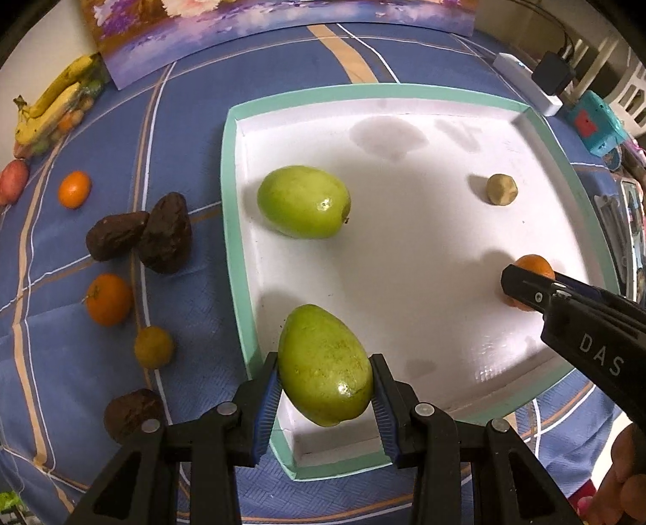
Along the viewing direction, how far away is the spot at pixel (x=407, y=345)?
roughly 134 mm
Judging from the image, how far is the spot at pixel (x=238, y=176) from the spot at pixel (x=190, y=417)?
roughly 153 mm
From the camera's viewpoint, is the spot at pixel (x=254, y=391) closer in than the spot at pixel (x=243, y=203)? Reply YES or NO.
YES
